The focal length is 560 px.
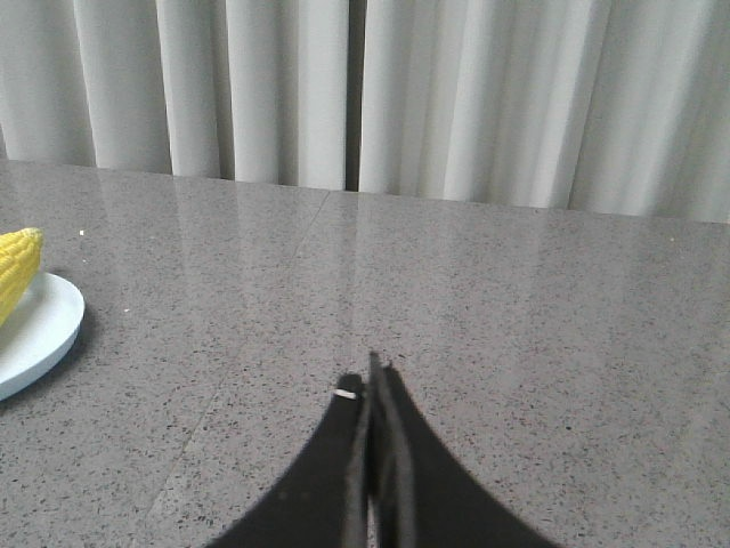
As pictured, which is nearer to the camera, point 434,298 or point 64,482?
point 64,482

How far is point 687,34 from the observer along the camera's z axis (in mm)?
634

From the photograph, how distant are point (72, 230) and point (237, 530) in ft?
2.033

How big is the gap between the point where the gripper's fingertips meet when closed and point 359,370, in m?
0.298

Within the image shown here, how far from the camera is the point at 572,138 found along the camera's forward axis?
699 mm

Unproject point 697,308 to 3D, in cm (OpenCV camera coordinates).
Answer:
(30.5, 4.4, 51.4)

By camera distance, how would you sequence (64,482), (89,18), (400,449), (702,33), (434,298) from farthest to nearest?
(89,18), (702,33), (434,298), (64,482), (400,449)

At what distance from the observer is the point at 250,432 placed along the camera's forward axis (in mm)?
352

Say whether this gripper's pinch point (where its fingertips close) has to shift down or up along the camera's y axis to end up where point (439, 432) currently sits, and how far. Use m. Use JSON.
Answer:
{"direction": "down", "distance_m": 0.077}

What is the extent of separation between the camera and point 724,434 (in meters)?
0.369

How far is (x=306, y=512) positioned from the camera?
0.223 feet

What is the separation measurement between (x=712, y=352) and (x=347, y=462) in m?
0.471

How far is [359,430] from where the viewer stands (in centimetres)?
8.8

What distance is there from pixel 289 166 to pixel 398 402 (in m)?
0.720

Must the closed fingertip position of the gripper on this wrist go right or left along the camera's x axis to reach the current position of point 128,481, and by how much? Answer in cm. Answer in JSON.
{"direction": "left", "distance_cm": 13.2}

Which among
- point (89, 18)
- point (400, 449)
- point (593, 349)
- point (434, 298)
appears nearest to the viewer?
point (400, 449)

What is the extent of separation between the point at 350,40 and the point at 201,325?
0.416m

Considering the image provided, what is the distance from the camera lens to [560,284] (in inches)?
21.40

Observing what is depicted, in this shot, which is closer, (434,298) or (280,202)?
(434,298)

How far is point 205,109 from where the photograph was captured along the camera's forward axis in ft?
2.473

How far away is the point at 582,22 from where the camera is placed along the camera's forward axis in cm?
63.5

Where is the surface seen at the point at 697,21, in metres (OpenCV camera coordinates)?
(0.371, -0.264, 0.624)

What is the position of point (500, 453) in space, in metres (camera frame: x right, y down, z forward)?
(0.085, 0.118, 0.345)

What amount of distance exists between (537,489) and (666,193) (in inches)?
21.43

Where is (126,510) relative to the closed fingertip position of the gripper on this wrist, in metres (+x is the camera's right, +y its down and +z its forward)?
(-0.126, 0.099, 0.181)

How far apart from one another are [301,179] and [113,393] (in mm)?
462

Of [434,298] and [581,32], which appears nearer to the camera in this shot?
[434,298]
